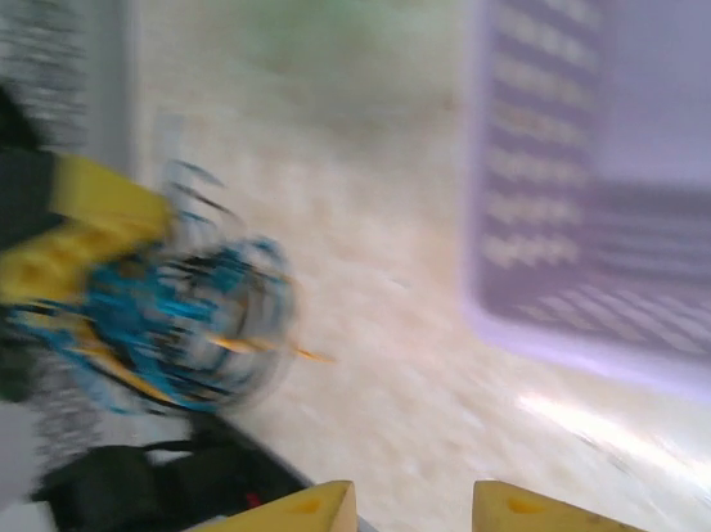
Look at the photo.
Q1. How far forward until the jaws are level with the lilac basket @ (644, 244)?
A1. 5.1 inches

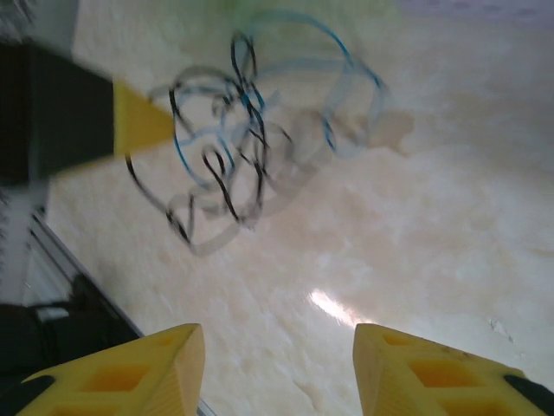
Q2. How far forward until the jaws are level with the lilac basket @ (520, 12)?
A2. 5.0 inches

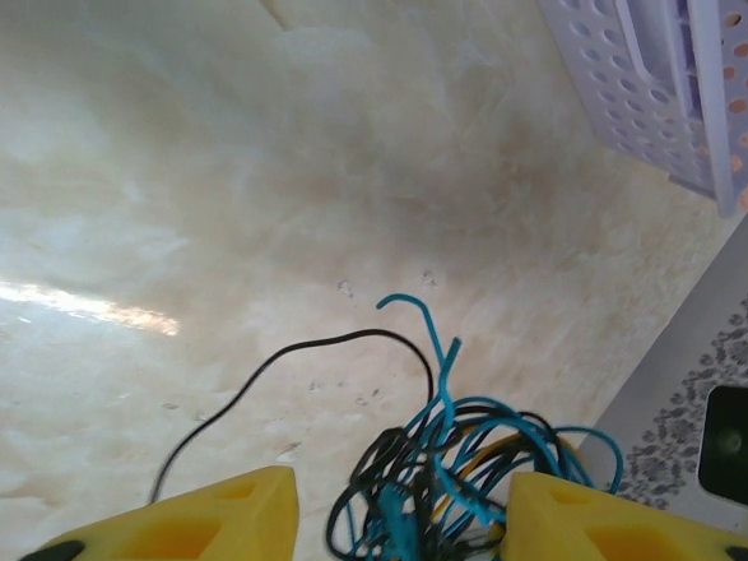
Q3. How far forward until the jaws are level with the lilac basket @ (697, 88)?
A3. 4.8 inches

